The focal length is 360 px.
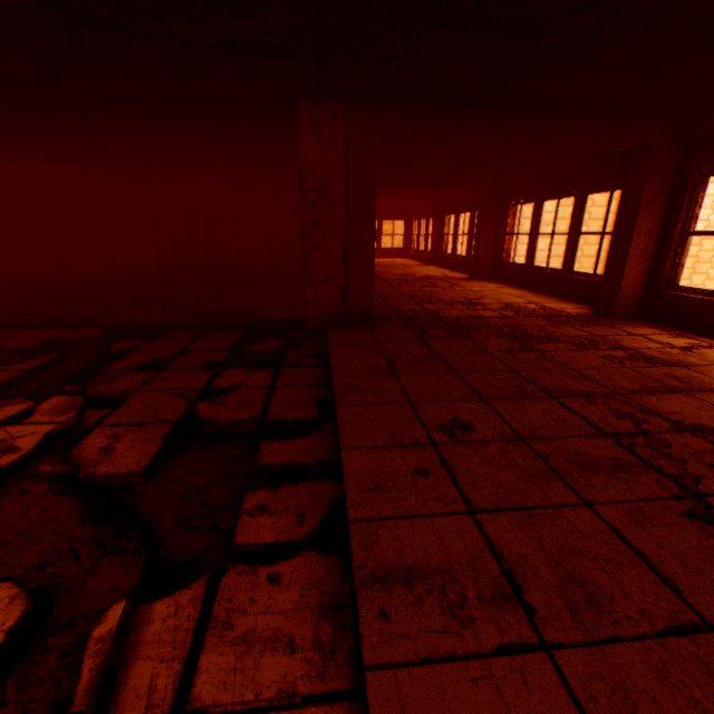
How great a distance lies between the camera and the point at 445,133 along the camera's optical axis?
173 inches

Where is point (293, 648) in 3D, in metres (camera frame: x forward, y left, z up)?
(1.13, 0.20, -0.92)

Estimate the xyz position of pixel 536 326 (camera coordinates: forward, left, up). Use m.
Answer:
(4.92, -2.47, 0.42)

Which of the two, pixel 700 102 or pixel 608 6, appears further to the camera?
pixel 700 102

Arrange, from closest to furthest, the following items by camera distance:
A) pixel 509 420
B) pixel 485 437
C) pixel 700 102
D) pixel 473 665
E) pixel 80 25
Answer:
pixel 473 665, pixel 485 437, pixel 509 420, pixel 80 25, pixel 700 102

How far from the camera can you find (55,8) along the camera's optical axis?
97.0 inches

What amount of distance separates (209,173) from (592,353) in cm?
892

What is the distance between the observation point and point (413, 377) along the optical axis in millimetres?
3102

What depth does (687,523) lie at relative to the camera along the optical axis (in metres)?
1.54

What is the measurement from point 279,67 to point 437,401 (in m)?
3.37

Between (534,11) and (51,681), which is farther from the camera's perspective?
(534,11)

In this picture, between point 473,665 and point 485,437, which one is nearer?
point 473,665

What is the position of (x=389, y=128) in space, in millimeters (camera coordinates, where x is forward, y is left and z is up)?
(4324, -399, 2763)

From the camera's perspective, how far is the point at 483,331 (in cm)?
461

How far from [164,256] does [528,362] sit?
9040 millimetres

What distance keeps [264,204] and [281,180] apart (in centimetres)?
72

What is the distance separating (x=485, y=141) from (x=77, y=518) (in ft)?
18.0

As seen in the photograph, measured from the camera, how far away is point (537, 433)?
224cm

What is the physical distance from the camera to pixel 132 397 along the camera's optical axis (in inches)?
113

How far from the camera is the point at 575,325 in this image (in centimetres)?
500

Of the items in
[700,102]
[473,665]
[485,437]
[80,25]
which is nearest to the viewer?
[473,665]

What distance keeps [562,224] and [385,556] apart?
47482 mm

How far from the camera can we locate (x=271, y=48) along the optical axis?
9.76ft
